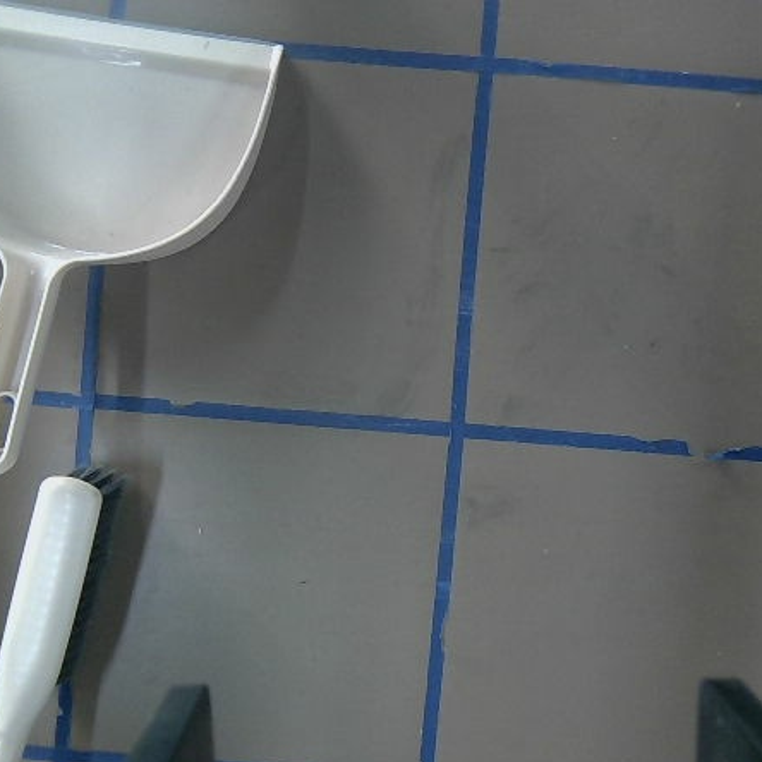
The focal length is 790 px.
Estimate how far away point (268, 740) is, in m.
0.528
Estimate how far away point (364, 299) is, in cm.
51.9
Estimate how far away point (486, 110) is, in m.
0.514
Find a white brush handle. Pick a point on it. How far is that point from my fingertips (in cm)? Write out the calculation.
Where the fingertips would meet: pixel (451, 704), depth ≈ 16.0 cm
White brush handle: pixel (69, 505), depth ≈ 46.6 cm
Forward = object depth − fingertip depth = 46.6 − 16.0 = 30.6 cm
Right of the fingertips ≈ -20.4 cm
Down from the fingertips ≈ -0.2 cm
Distance = √(forward² + right² + down²) = √(30.6² + (-20.4)² + (-0.2)²) = 36.8 cm
